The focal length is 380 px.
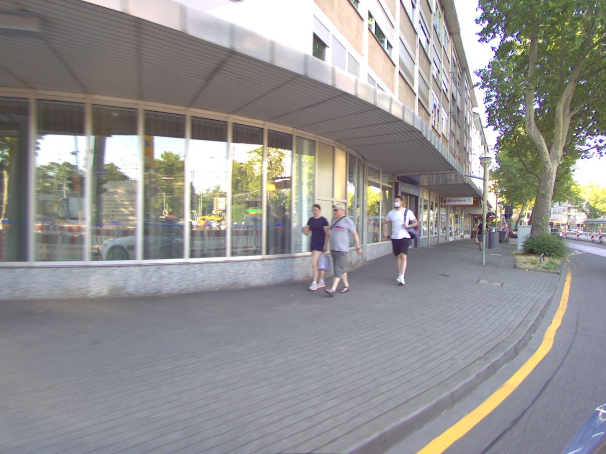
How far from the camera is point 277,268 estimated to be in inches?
291

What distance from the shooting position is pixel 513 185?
59469 mm

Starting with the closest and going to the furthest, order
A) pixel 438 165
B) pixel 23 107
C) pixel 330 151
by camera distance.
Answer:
pixel 23 107 < pixel 330 151 < pixel 438 165

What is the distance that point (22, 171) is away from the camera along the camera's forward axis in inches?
232

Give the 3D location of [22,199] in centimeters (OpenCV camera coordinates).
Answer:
(-439, -42, 591)

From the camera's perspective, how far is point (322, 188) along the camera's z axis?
8353mm

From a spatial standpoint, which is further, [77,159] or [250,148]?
[250,148]

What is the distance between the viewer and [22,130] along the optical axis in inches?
232

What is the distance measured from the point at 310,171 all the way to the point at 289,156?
708mm

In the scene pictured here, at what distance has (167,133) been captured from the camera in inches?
256

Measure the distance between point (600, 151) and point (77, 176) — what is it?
3479cm

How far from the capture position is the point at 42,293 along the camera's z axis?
5644 millimetres

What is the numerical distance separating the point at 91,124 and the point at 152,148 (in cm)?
94

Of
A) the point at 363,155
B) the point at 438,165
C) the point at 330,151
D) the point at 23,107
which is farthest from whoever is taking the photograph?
the point at 438,165

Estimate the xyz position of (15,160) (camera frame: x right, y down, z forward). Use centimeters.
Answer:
(-443, -99, 582)

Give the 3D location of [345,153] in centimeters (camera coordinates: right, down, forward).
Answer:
(104, -176, 923)

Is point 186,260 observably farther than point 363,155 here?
No

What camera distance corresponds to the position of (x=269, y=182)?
301 inches

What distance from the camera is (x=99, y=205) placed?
20.2 feet

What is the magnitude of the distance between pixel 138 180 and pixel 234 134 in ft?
6.53

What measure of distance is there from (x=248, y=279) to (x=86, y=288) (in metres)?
2.59

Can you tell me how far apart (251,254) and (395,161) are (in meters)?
6.61

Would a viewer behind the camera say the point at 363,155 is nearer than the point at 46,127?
No
